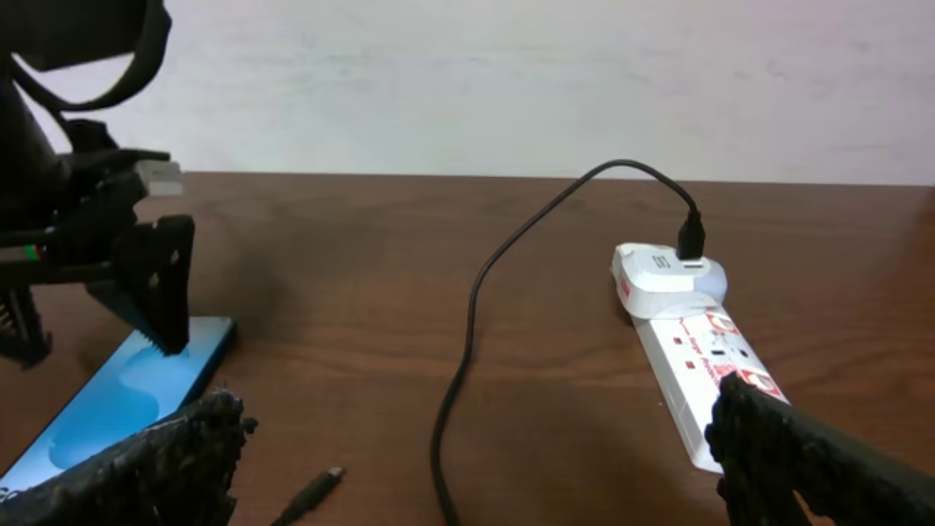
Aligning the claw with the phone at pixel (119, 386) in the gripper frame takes 224 millimeters to the left and 129 millimeters down.
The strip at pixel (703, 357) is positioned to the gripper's right.
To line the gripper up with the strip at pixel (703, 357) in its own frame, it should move 148 millimeters to the right and 105 millimeters down.
